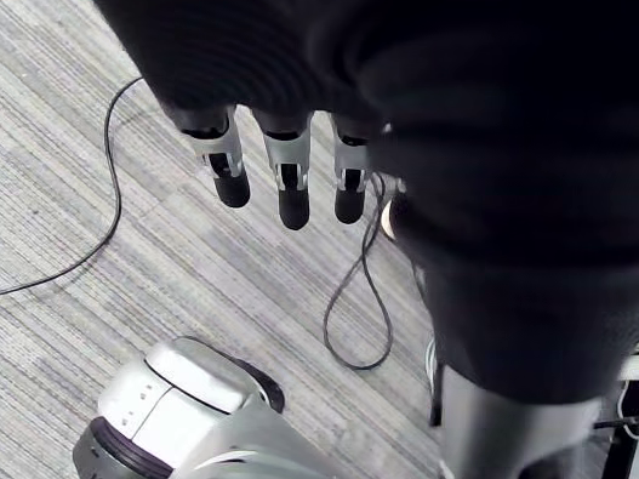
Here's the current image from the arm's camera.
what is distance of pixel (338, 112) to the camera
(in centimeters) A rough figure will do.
8 cm
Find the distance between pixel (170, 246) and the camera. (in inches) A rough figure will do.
23 in
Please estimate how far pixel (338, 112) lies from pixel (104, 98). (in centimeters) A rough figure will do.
68 cm
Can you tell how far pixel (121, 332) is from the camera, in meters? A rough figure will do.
0.53 m
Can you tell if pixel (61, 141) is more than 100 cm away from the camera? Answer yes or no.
no
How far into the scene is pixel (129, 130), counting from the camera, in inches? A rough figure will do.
25 in
